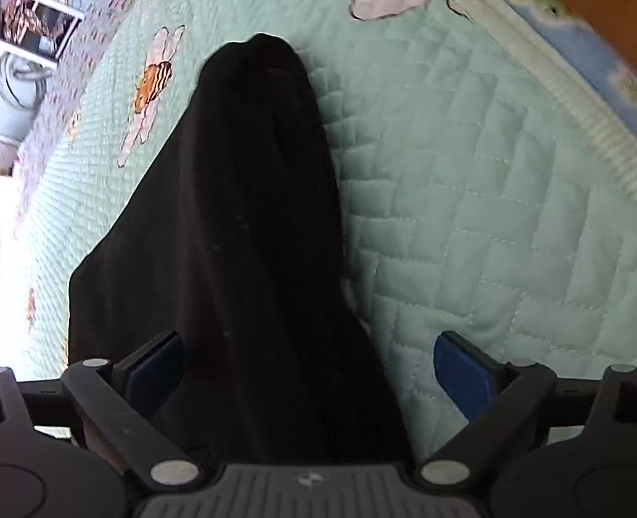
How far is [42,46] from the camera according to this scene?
7.139 feet

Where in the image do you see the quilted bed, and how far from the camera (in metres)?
[497,210], 0.175 metres

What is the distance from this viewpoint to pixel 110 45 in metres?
0.781

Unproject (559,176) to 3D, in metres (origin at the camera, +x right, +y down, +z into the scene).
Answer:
(0.094, -0.031, 0.159)

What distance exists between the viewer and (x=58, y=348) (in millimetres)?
572

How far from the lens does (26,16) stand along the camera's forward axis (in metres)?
1.975

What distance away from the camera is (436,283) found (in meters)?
0.186

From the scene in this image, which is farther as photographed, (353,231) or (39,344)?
(39,344)

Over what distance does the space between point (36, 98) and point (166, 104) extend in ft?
8.853

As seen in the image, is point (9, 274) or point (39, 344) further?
point (9, 274)

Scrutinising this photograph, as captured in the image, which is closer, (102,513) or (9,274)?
(102,513)

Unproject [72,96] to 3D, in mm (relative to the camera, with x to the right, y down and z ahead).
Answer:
(-639, -412, 1010)

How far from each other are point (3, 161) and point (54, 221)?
247.6 cm

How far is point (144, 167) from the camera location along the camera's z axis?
0.444 metres

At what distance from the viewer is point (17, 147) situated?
2614 mm

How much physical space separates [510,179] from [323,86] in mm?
131

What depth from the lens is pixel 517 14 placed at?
18.5 cm
